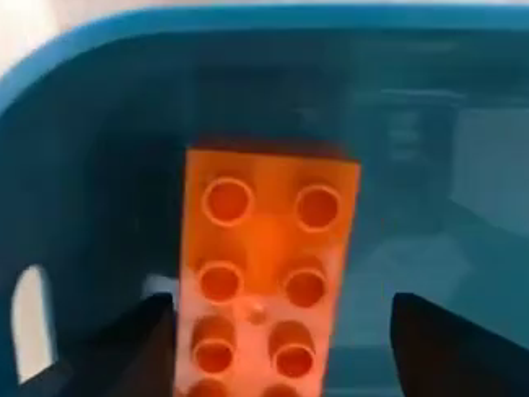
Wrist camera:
The distance separating the orange-red studded brick from the fingertips is one centimetre.
